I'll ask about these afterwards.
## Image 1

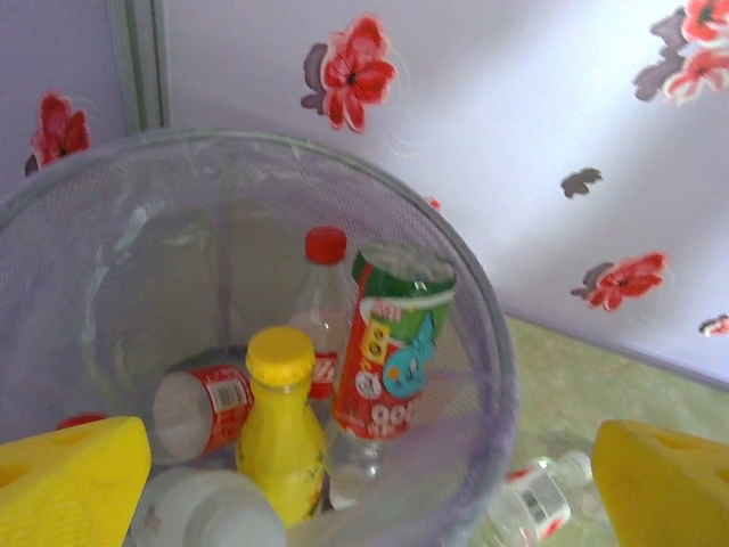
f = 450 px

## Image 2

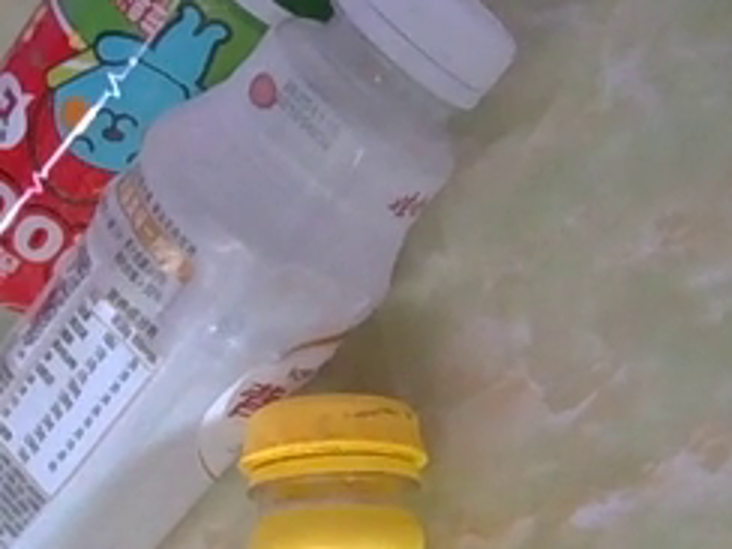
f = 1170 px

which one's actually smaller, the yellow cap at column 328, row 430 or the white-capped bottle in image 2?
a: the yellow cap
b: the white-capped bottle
a
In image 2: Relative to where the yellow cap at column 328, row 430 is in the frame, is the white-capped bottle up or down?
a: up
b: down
a
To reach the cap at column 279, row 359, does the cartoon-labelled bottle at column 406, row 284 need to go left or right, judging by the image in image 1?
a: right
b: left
b
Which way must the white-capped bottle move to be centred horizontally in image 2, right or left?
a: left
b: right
b
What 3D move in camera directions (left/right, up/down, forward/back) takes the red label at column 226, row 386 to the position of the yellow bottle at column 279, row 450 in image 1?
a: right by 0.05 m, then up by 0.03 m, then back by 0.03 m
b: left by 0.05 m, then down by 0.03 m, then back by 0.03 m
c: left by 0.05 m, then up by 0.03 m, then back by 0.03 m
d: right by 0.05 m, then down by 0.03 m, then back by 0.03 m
d
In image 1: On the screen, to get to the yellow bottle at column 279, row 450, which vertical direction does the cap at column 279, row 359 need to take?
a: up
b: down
b
